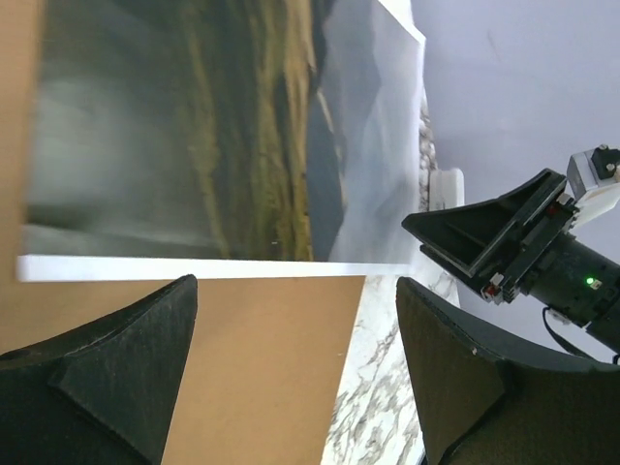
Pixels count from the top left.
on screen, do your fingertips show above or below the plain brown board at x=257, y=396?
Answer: The fingertips appear above the plain brown board at x=257, y=396 in the image.
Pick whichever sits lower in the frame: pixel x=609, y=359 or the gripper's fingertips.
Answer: In the frame, pixel x=609, y=359 appears lower than the gripper's fingertips.
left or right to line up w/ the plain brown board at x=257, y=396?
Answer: Hmm, left.
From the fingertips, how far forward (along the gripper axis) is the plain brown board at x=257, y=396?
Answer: 0.007 meters.
